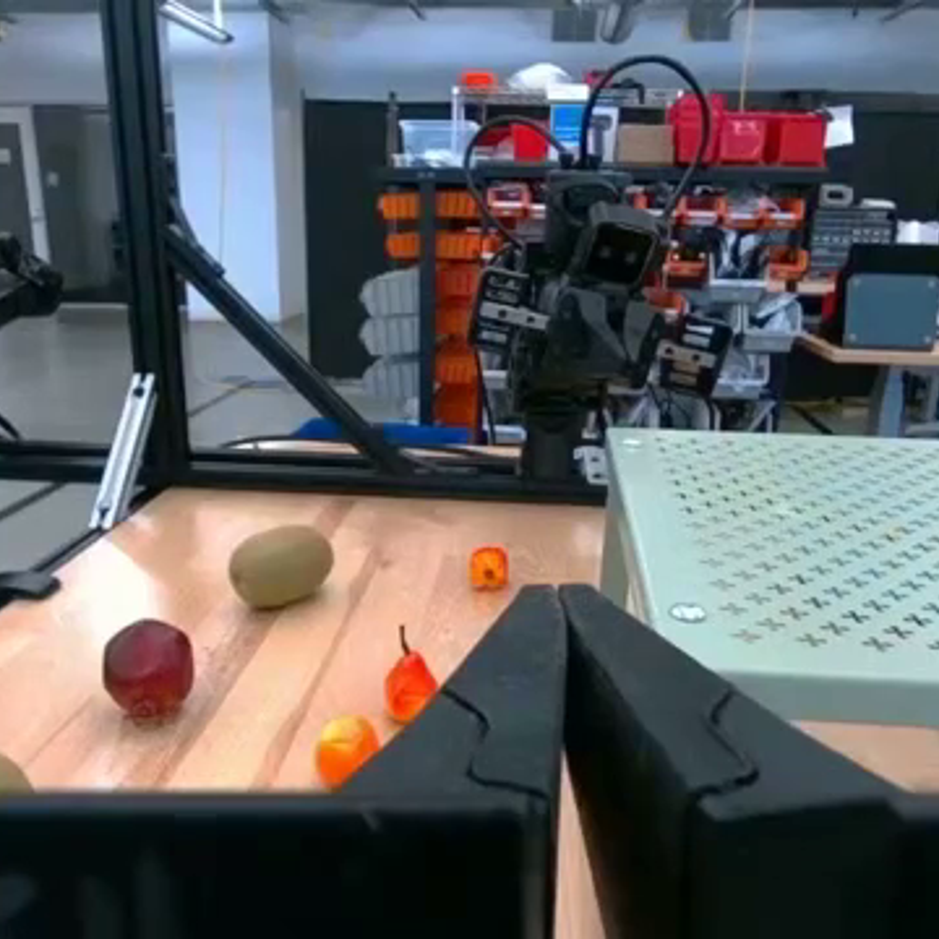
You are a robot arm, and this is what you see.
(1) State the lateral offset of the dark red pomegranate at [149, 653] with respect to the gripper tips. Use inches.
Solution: 6.8 left
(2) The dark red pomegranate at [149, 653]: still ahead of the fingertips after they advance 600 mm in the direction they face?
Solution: No
